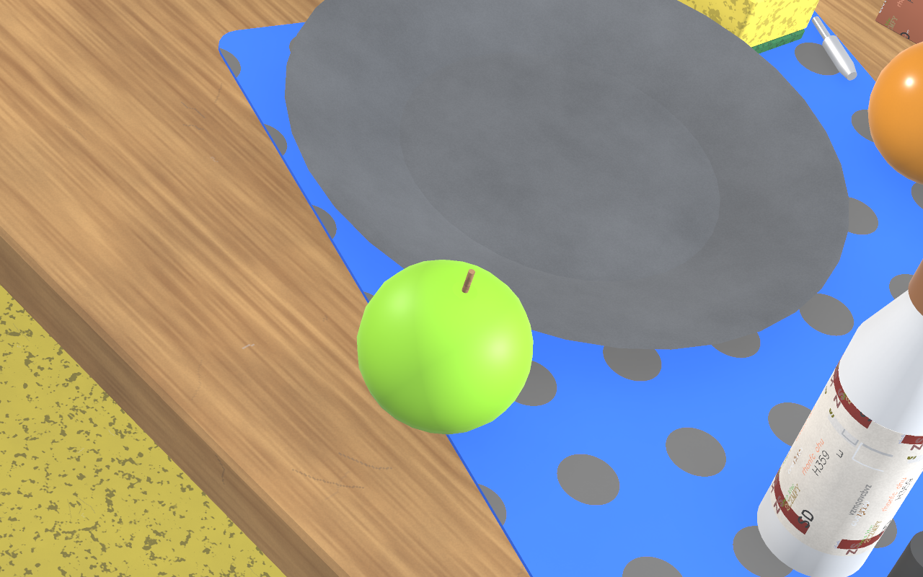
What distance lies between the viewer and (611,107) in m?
0.954

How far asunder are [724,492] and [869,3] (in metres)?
0.373

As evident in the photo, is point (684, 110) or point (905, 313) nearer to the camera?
point (905, 313)

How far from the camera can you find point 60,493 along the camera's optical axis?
5.630 feet

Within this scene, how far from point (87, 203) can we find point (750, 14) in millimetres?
340

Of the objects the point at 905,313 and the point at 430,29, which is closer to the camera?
the point at 905,313

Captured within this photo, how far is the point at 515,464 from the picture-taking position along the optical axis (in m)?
0.790

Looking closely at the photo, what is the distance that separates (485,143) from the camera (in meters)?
0.913

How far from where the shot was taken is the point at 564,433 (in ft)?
2.650

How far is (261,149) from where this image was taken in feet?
2.894

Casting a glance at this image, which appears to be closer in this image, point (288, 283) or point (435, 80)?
point (288, 283)

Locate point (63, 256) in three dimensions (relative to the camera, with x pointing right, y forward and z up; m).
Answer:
(-0.156, 0.810, 0.013)

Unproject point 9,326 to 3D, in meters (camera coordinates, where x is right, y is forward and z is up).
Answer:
(-0.400, 1.830, -0.033)

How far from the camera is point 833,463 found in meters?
0.750

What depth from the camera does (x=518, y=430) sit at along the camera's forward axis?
80.3cm

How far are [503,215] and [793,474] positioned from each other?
0.183 m

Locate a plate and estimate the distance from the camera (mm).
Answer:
[575,159], 921 mm

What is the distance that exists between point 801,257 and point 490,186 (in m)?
0.137
